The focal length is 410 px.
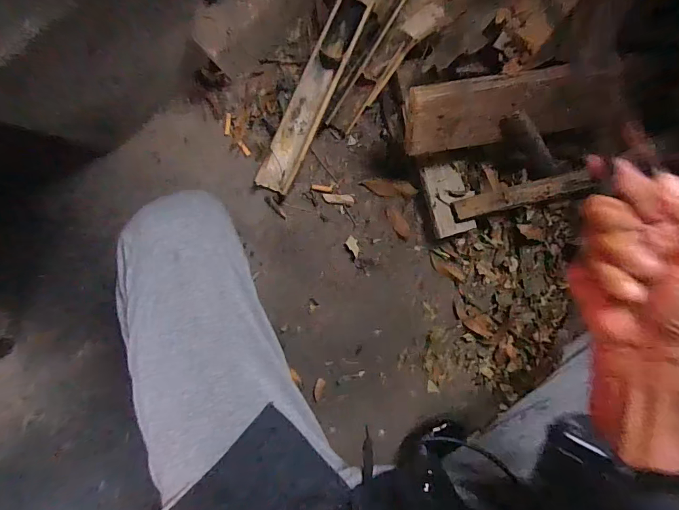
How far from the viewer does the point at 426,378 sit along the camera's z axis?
70.7 cm

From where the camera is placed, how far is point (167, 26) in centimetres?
58.5

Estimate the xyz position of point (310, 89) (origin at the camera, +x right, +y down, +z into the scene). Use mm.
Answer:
(-47, -267, 636)

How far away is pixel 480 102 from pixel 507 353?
0.420 meters

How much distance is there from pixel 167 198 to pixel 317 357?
38.7 centimetres

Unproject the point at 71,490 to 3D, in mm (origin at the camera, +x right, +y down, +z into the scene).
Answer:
(-431, 376, 687)

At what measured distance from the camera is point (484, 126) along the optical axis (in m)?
0.565

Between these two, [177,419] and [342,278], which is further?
[342,278]

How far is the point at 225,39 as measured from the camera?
21.10 inches

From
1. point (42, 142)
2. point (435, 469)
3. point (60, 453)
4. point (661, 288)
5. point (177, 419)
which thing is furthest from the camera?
point (60, 453)

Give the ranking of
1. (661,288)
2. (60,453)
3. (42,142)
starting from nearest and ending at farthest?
(661,288), (42,142), (60,453)

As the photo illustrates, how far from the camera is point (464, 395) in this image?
717mm

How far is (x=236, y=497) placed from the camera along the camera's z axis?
0.410 metres

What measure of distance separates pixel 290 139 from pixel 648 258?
0.514 m

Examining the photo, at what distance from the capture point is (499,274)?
68.2 cm

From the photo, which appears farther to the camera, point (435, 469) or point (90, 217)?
point (90, 217)

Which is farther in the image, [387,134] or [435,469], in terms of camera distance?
[387,134]

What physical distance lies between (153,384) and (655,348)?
0.421 m

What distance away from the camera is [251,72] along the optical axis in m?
0.634

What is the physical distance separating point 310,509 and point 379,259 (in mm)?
369

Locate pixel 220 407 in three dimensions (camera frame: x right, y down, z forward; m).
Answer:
(-0.119, 0.153, 0.423)

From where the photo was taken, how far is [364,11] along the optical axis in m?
0.608

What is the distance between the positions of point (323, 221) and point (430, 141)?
0.721 feet
